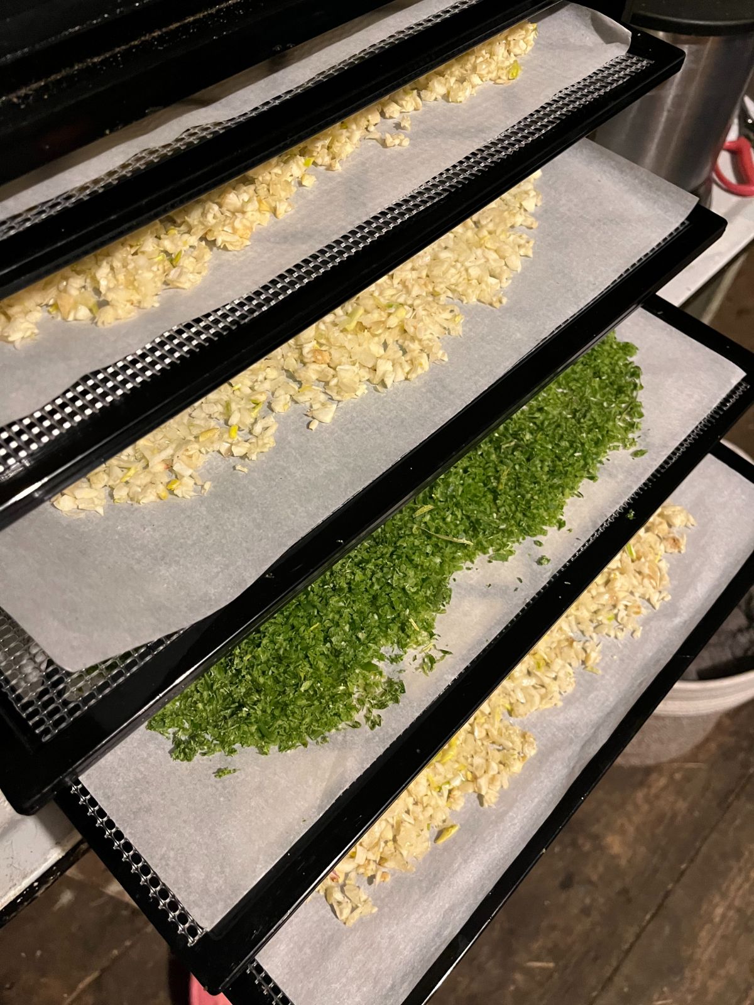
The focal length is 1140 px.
Judging from the image, the green herb pile @ column 406, row 572 is about 29.4cm long.
The chopped garlic pile @ column 327, row 361 appears at a camera distance of 49.0cm.
The vector from the chopped garlic pile @ column 327, row 361 to the green herb pile @ column 406, row 572 has a length of 12.2cm.
